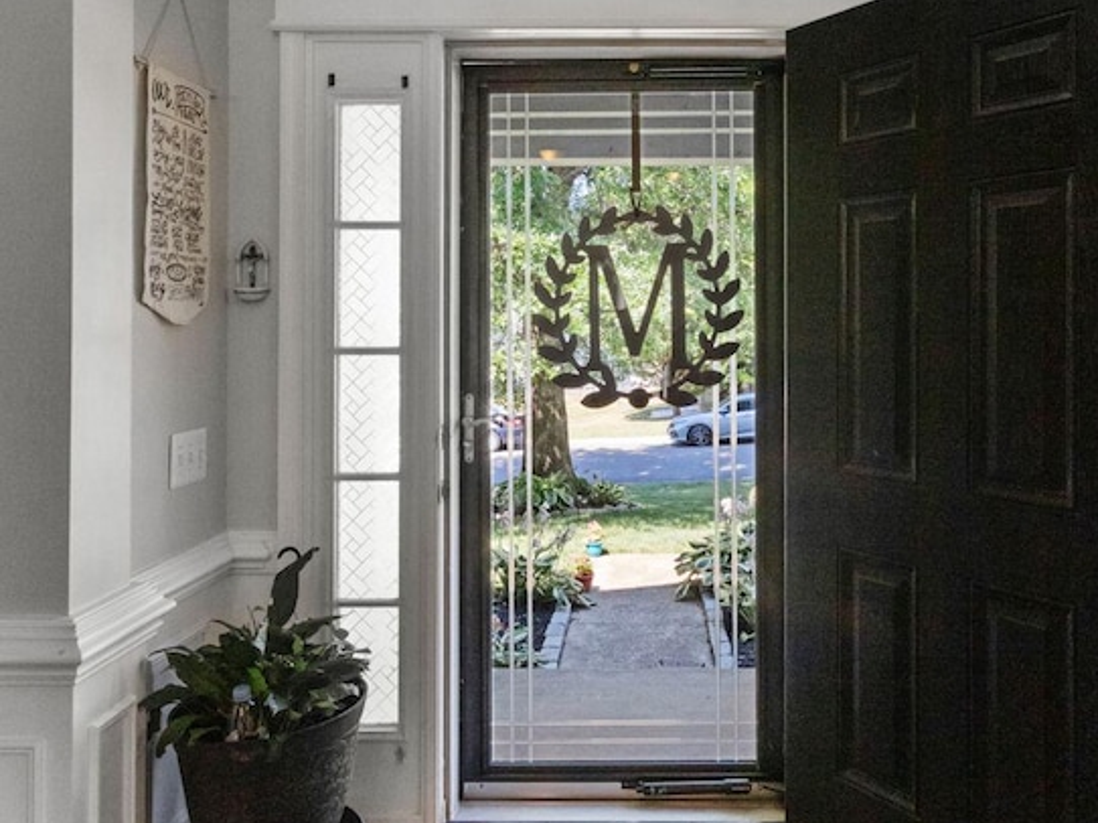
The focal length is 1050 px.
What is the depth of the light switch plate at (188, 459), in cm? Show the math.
Endpoints: (188, 430), (188, 487)
True span ≈ 13.4 cm
Span in pixels = 487 − 430 = 57 px
Distance = focal length × true span / span in pixels = 1050 × 13.4 / 57 = 246.8 cm
